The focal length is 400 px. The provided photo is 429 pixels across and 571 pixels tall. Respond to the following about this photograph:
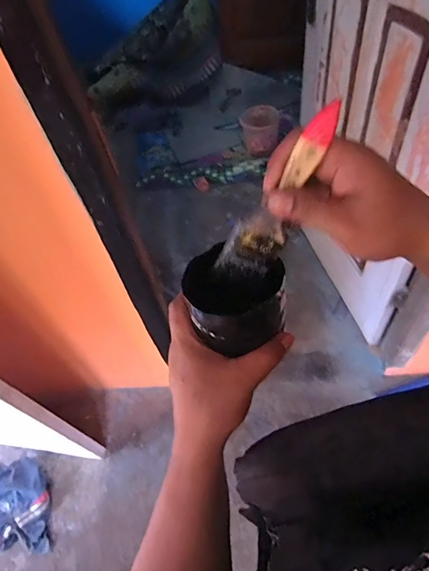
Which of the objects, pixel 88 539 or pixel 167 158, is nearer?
pixel 88 539

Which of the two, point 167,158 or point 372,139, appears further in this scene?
point 167,158

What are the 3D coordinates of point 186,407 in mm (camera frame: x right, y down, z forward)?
(-24, 105, 342)

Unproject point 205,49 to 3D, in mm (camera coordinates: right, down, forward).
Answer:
(-52, -1419, 2392)

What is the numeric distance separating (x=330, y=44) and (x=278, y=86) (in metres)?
1.397

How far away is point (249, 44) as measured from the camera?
94.95 inches

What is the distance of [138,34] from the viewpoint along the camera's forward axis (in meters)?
2.359

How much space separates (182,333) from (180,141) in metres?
2.078

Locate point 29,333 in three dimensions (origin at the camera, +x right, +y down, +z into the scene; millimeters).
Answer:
(-589, 152, 1267)

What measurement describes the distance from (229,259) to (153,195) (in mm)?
1799

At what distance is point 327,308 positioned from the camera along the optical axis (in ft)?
5.011

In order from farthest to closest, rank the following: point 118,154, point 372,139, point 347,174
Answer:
point 118,154
point 372,139
point 347,174

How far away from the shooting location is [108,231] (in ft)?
2.658

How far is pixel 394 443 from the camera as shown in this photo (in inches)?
11.58

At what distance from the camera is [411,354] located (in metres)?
1.231

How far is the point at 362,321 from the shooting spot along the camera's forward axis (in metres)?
1.463

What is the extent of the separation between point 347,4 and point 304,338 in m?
1.037

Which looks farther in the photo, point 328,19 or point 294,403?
point 294,403

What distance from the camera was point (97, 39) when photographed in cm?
233.3

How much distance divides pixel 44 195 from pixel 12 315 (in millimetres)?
551

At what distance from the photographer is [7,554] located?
47.68 inches

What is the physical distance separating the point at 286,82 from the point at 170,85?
2.353 ft

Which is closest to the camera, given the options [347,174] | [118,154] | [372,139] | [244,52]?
[347,174]
